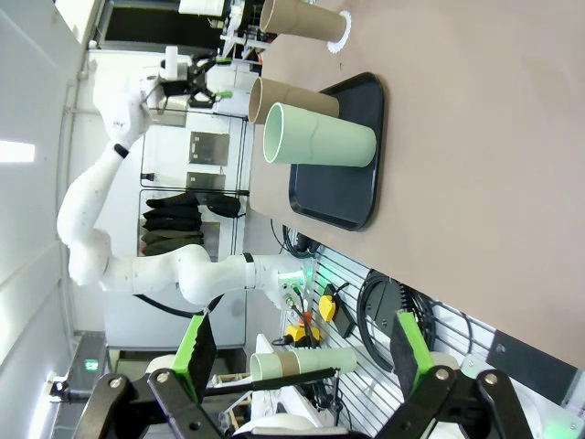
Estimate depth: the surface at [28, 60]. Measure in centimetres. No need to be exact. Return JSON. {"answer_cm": 202}
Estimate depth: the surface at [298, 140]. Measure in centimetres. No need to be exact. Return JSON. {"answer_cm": 43}
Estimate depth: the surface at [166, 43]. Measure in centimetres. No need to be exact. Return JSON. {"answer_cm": 389}
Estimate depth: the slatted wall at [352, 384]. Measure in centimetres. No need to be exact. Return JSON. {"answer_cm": 79}
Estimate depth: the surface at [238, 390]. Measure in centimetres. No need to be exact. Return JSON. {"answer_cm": 62}
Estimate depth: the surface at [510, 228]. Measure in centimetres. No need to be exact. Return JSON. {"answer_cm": 28}
